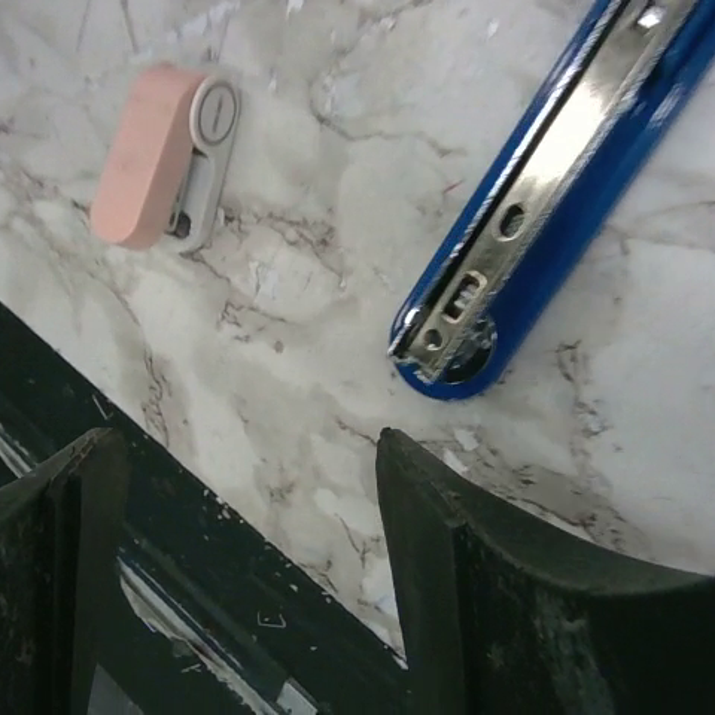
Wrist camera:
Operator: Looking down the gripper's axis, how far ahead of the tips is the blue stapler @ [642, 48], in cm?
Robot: 7 cm
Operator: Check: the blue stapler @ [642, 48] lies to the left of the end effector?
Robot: no
